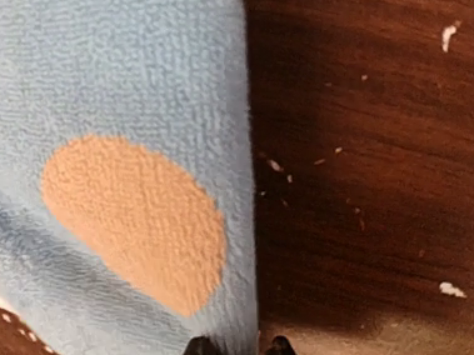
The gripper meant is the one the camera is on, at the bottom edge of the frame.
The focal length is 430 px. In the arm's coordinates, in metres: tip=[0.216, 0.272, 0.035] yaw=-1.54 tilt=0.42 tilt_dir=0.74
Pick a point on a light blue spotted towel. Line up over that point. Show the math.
Light blue spotted towel: at (39, 98)
Spot straight below the gripper: (239, 354)
Gap right in the image ≈ -0.053 m
Gap up in the image ≈ 0.063 m
Image right, in the arm's axes = (cos(yaw), sin(yaw)) = (cos(-1.54), sin(-1.54)) = (0.031, -1.000)
Image up, in the arm's axes = (-sin(yaw), cos(yaw)) = (1.000, 0.031)
Move = gap right × image right + gap up × image up = -0.053 × (0.031, -1.000) + 0.063 × (1.000, 0.031) = (0.061, 0.055) m
Target = tip + move = (0.216, 0.272) + (0.061, 0.055) = (0.277, 0.327) m
Distance to move = √(0.061² + 0.055²) = 0.082 m
Lined up before the move (within 0.02 m)? 0.082 ≥ 0.02, so no
